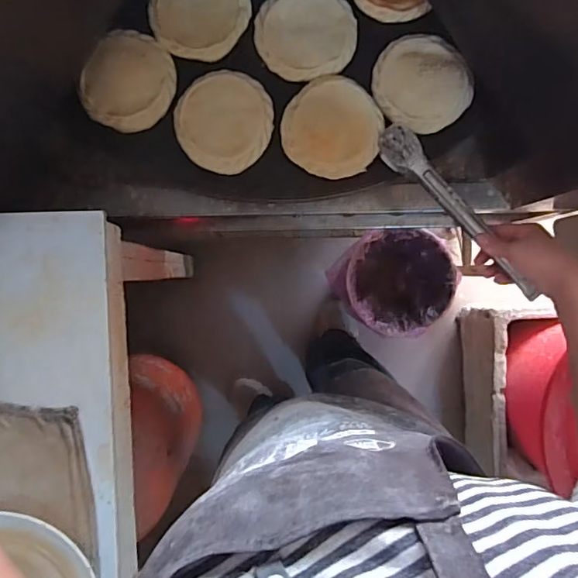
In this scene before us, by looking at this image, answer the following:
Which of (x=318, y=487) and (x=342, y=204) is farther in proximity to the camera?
(x=342, y=204)

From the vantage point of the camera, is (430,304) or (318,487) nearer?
(318,487)

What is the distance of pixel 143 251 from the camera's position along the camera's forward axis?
0.852m

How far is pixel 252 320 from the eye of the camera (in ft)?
4.429

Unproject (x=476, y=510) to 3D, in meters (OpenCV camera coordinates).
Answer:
(0.097, 0.115, 0.267)

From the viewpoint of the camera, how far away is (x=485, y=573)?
0.764 feet

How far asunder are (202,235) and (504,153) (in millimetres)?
777

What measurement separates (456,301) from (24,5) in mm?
1206

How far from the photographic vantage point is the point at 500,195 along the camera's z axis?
30.61 inches

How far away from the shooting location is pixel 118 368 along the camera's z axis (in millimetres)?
652

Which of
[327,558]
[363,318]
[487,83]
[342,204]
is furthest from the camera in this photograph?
[363,318]

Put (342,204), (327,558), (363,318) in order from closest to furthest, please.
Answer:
(327,558) < (342,204) < (363,318)

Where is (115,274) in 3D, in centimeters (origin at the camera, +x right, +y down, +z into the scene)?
(-22.1, -1.8, 66.0)

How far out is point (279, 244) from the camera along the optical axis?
1335 mm

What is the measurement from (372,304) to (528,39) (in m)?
0.711

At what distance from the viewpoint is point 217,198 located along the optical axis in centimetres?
77.0

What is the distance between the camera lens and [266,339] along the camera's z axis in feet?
4.432

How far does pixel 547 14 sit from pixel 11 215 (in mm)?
623

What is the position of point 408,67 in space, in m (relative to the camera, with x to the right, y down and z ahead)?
(0.161, -0.298, 0.693)

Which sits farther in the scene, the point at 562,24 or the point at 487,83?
the point at 487,83

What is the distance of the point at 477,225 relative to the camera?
2.012 ft

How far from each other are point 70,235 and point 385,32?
0.498m

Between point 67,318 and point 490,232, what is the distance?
1.658 feet
